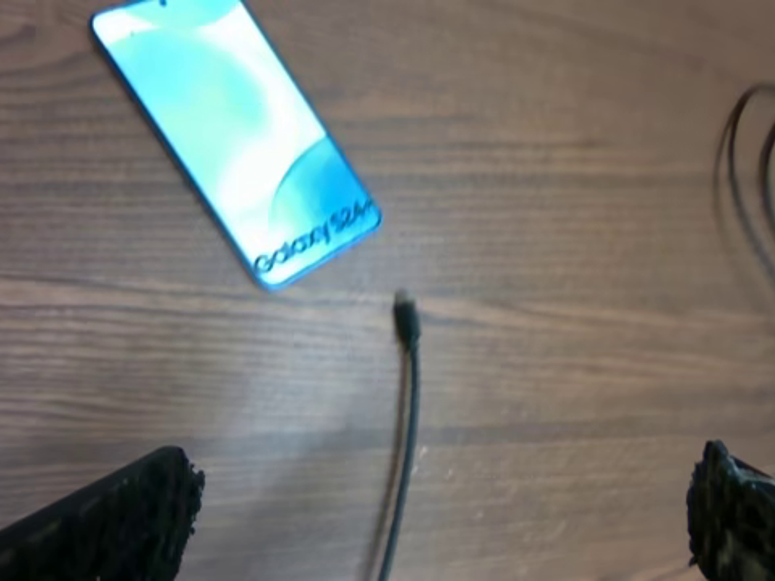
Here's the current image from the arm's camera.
[INFO] Wrist-cam up/down from the gripper's centerline toward the phone: Up
[INFO] the phone camera depth: 27 cm
[INFO] L/R offset from the fingertips to the phone: Left 11 cm
